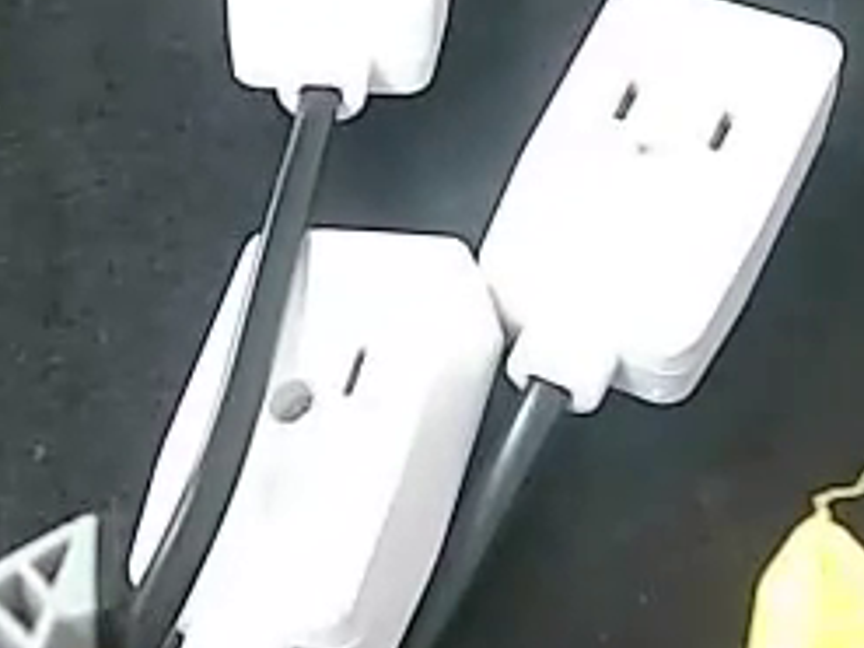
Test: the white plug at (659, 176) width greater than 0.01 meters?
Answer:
Yes.
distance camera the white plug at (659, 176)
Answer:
0.187 meters.
